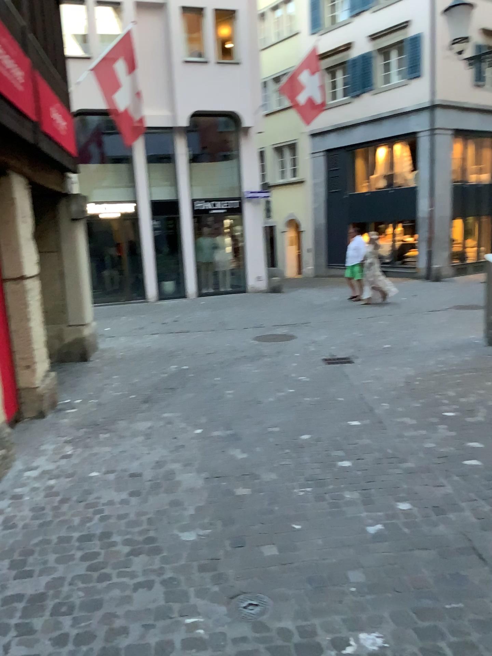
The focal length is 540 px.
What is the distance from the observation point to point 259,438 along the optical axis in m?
4.14

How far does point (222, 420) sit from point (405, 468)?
1639 mm

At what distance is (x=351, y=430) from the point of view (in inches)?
167

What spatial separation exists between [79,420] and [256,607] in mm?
2966

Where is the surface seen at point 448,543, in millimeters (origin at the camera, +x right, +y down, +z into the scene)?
(976, 1067, 2607)

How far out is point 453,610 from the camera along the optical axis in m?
2.12

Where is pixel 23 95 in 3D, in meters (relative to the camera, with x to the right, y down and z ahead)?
(-1.73, -1.76, 4.24)

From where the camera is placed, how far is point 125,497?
3.21 metres

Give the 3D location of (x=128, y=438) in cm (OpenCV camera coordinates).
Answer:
(-91, 92, 424)

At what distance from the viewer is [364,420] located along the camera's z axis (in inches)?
176

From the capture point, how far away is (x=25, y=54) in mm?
4371

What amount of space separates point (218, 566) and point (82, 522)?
87 centimetres

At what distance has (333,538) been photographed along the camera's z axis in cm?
268

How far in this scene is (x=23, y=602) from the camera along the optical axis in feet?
7.34

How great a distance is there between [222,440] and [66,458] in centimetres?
113

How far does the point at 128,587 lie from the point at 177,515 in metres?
0.65

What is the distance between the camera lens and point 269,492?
3.22 meters
